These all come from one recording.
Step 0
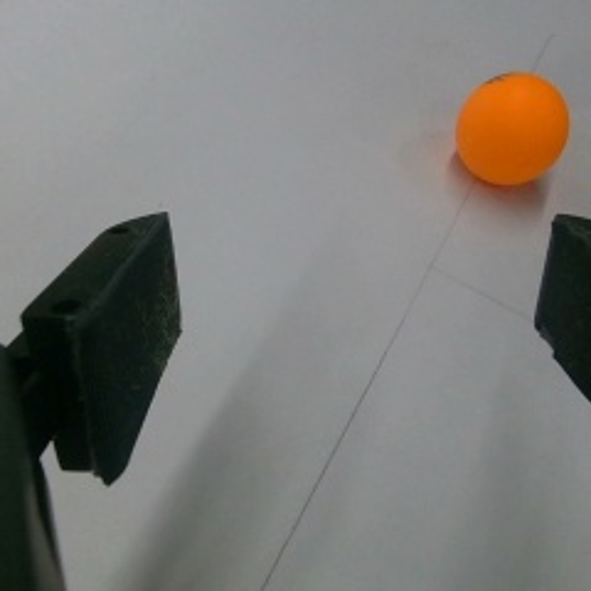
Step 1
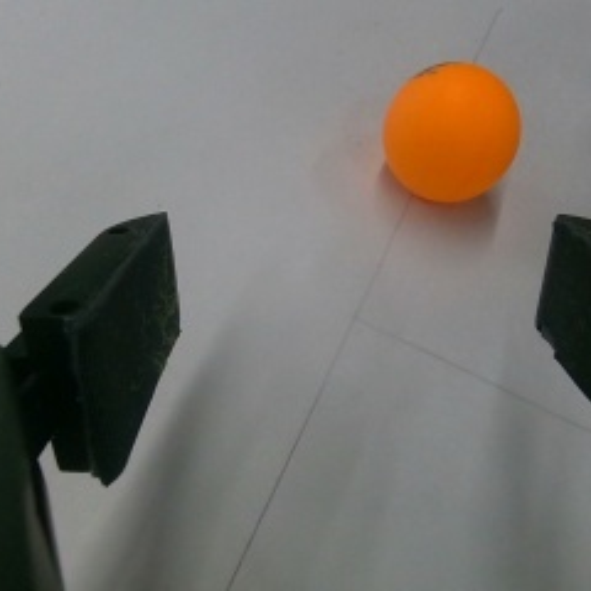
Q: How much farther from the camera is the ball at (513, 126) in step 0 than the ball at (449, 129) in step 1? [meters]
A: 0.040 m.
